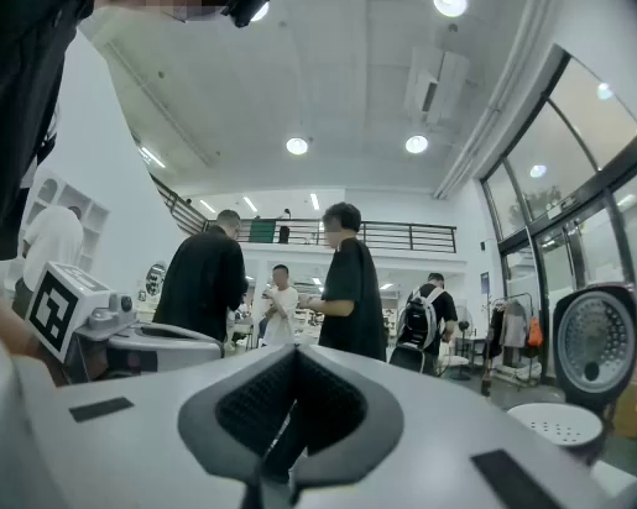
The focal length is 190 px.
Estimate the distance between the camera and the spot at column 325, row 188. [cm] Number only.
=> 580
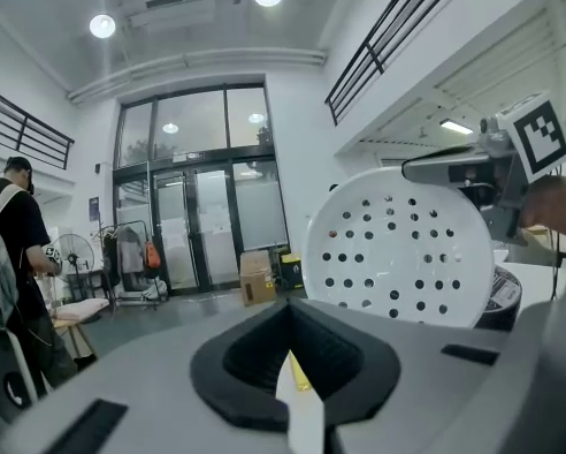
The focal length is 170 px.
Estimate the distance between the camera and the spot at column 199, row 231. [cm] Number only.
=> 319
